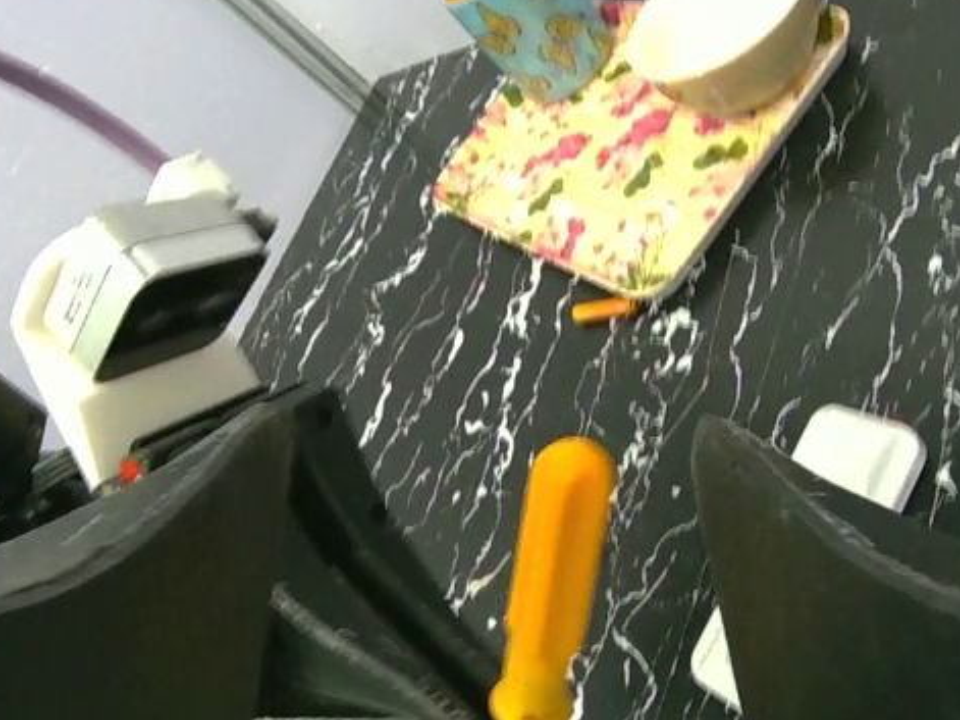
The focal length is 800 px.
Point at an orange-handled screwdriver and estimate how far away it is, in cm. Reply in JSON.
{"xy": [573, 478], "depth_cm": 16.6}
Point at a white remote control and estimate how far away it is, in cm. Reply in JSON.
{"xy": [869, 453], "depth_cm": 32.9}
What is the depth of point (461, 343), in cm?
57.6
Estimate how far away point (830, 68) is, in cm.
46.1
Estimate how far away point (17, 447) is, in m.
0.23
